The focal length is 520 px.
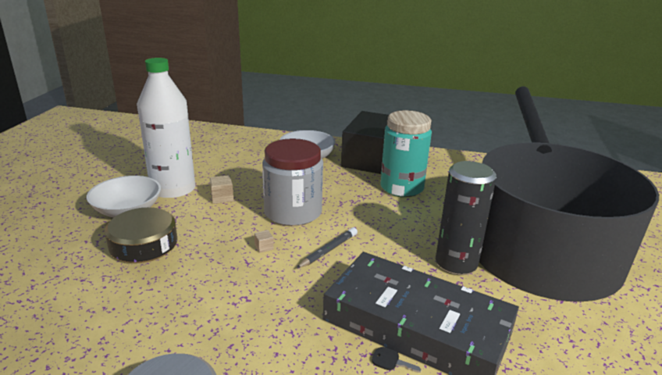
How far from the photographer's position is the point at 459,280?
627 mm

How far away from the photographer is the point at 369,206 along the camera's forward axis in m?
0.776

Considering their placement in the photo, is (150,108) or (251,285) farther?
(150,108)

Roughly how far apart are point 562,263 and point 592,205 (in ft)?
0.599

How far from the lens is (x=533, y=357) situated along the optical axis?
52.1 cm

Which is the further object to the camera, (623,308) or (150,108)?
(150,108)

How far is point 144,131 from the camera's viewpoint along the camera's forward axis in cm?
73.8

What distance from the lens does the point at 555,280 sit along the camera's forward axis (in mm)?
587

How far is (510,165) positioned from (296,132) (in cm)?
39.2

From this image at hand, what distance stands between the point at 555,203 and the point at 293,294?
0.409 meters

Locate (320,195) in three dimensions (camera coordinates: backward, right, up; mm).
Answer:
(-723, -15, -11)

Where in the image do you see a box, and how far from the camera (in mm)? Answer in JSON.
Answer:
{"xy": [421, 316], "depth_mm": 515}

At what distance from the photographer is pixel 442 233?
2.050 feet

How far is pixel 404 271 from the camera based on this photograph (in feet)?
1.894

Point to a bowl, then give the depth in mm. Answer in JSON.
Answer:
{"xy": [123, 194], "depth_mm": 769}

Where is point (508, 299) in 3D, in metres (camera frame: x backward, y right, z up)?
(-0.598, 0.206, -0.130)

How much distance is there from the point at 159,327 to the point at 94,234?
0.217 meters

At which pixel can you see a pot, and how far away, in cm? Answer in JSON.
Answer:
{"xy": [560, 239], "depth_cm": 56.2}

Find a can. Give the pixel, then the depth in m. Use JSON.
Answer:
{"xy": [464, 216], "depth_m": 0.592}

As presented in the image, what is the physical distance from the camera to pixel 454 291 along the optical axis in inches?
21.66

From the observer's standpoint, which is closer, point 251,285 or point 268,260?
point 251,285
